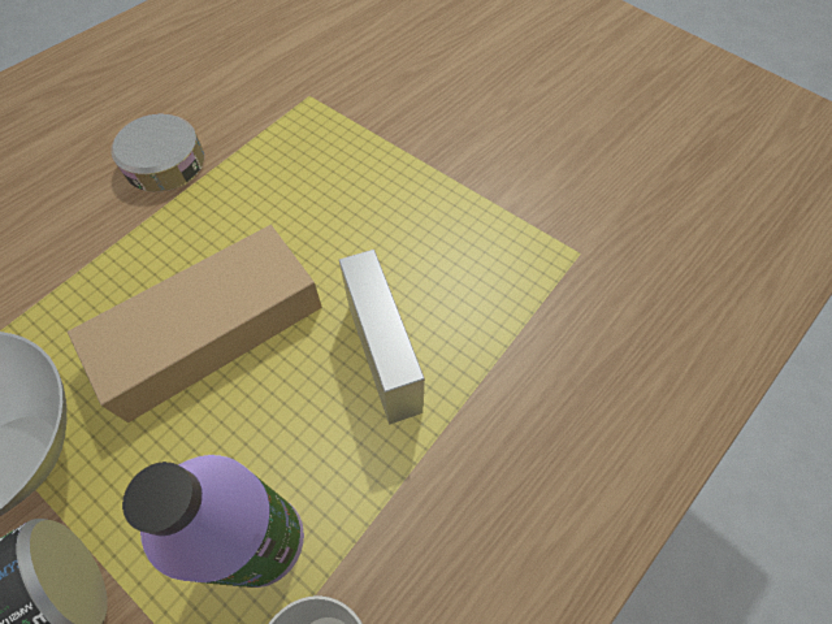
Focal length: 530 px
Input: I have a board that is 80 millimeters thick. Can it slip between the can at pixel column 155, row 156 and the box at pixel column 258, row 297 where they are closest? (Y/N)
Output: Y
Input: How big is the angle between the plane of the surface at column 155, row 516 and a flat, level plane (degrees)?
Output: 0
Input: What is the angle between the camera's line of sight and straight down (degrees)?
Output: 29
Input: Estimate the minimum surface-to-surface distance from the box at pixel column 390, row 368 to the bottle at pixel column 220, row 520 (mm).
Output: 95
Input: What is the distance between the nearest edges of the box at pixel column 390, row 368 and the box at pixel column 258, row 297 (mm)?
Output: 24
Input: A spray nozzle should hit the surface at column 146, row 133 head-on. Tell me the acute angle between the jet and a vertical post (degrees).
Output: 0
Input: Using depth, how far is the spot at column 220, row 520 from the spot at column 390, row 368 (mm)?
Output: 153
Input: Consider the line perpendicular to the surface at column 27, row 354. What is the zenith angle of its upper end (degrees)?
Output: 66
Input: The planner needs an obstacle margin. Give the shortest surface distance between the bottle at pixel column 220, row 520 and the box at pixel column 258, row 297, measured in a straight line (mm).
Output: 111
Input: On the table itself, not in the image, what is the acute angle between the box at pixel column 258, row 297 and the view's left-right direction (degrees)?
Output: 36
